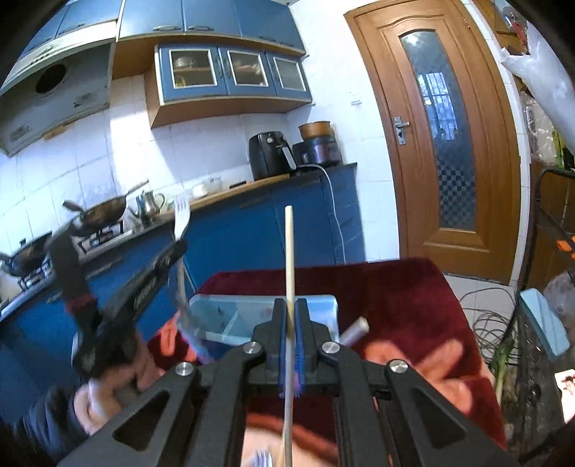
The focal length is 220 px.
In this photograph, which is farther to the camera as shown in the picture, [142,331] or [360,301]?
[142,331]

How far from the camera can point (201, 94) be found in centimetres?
83.9

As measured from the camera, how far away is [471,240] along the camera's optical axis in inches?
39.85

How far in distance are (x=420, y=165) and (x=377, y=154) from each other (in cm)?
30.4

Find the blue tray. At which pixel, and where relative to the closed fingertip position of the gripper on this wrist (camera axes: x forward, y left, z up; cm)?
(323, 305), offset (9.7, -3.7, -2.3)

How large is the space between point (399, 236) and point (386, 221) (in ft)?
0.468

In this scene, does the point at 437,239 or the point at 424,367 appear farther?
the point at 437,239

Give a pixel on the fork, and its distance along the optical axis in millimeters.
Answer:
(181,216), 241 millimeters

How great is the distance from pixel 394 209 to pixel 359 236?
1.113 feet

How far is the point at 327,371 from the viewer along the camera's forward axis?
2.85 inches

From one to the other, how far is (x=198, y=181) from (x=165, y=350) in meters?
1.103

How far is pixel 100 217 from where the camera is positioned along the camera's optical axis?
0.601 metres

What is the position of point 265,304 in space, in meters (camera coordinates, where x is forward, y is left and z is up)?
(0.250, 0.026, -0.064)

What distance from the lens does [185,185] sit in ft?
3.822

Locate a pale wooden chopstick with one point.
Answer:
(289,252)

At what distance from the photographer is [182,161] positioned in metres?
1.126

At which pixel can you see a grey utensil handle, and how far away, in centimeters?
(355, 332), 15.9 centimeters

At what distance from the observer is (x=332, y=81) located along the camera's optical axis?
1.197 metres

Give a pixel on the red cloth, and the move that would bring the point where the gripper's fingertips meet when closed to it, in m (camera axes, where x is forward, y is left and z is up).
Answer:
(402, 298), offset (0.207, -0.195, -0.048)

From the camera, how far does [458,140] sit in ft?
2.801

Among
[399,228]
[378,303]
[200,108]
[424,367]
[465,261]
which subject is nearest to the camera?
[424,367]

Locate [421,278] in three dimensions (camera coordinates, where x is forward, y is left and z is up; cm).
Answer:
(36.9, -25.8, -5.7)
